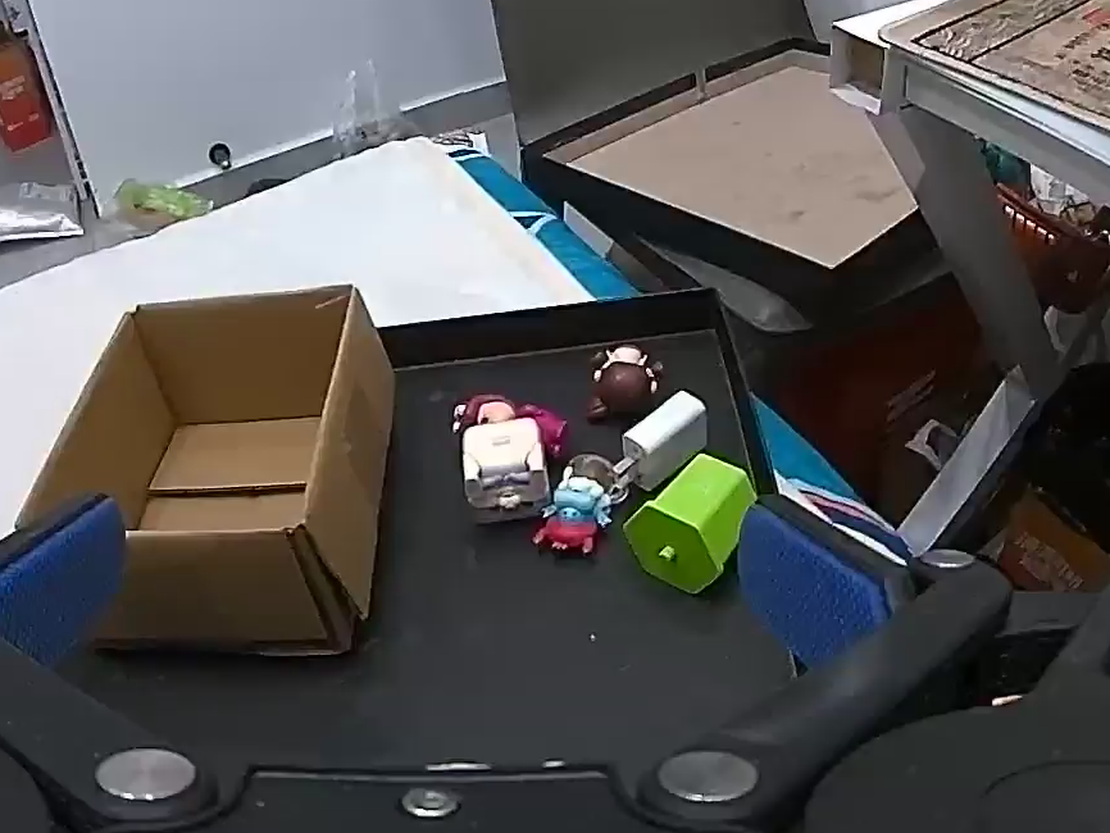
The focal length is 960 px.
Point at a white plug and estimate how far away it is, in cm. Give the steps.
Pixel: (669, 433)
Opposite edges: (625, 475), (705, 408)
Apparent span = √((705 - 625)² + (475 - 408)²) = 104 px
True span ≈ 5.9 cm
Distance from the camera = focal length × true span / apparent span = 960 × 5.9 / 104 = 54.5 cm
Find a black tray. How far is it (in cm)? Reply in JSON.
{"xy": [505, 654], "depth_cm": 45.2}
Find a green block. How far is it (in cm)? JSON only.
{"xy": [683, 532], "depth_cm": 44.0}
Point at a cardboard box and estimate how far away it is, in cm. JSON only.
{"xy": [235, 422], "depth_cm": 62.6}
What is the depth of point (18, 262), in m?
1.847
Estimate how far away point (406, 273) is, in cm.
75.6
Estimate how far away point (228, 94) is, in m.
1.833
